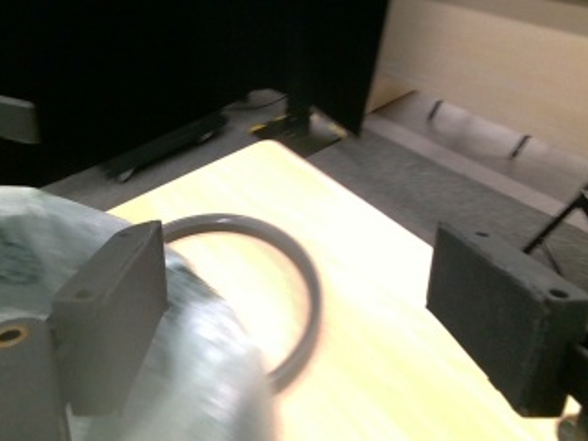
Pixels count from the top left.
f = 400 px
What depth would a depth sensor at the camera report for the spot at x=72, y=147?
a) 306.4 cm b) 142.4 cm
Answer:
b
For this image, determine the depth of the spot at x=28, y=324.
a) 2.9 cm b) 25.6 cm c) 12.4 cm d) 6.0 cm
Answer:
d
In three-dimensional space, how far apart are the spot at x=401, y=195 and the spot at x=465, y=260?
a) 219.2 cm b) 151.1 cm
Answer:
b
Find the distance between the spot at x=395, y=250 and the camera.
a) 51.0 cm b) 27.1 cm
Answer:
a
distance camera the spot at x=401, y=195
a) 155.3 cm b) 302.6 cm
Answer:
a
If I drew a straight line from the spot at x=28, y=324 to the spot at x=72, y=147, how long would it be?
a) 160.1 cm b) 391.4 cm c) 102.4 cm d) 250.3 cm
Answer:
a
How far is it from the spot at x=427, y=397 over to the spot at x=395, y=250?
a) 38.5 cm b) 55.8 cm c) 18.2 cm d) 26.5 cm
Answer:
c
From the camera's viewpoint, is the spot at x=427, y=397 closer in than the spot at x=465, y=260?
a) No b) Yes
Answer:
a
